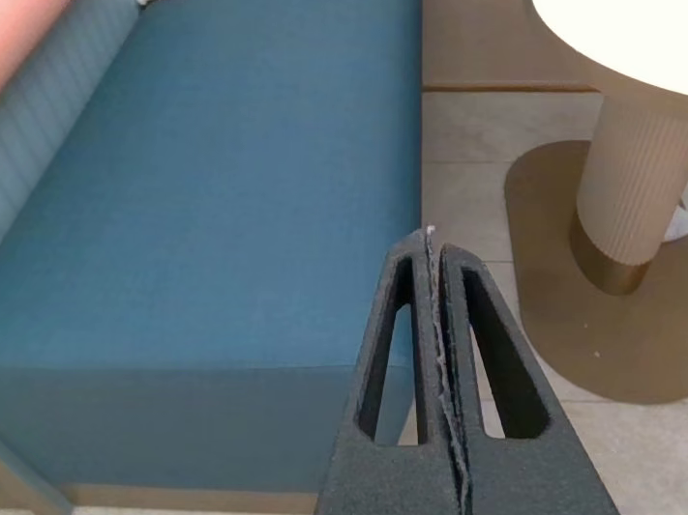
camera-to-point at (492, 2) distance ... 156.0 cm.
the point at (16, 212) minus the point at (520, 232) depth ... -56.9 cm.
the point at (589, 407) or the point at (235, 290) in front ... The point at (235, 290).
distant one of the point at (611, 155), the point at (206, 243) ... The point at (611, 155).
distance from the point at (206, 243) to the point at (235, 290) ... 8.2 cm.
